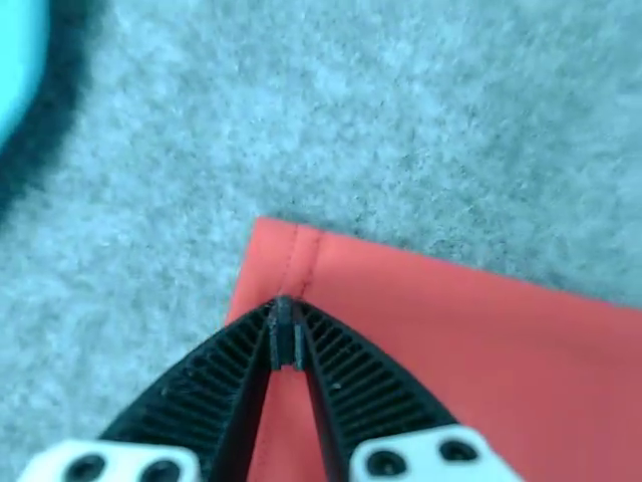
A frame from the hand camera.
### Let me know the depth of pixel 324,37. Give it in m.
Pixel 324,37 sits about 0.12 m away.

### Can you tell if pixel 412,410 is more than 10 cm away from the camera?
no

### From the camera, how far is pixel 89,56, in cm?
Around 11 cm.

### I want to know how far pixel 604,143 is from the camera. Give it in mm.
Roughly 134 mm.

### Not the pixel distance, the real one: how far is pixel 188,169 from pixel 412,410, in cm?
About 8 cm apart.

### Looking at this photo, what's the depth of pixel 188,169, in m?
I'd say 0.12 m.

